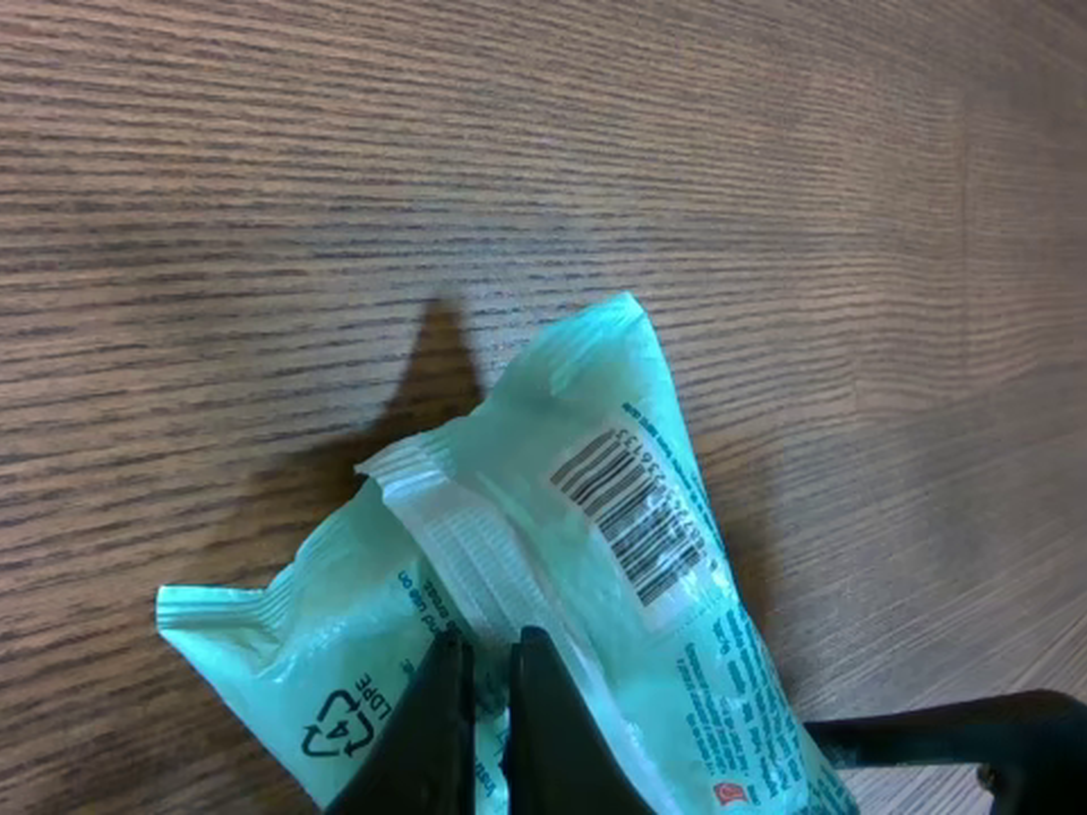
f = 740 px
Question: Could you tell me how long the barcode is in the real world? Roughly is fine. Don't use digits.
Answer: Twenty-three millimetres

